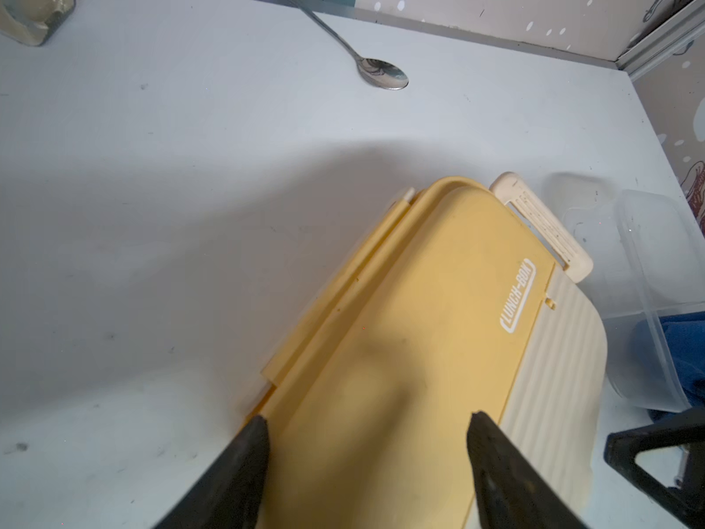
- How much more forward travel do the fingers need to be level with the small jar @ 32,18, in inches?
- Around 5.3 inches forward.
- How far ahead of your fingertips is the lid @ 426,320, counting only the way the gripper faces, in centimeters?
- Looks like 3.6 centimeters.
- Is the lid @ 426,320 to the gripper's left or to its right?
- Right for the lid @ 426,320.
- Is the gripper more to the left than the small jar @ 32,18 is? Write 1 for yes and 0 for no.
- 0
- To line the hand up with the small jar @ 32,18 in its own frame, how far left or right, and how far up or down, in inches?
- Move the gripper 7.1 inches left and 4.9 inches up.
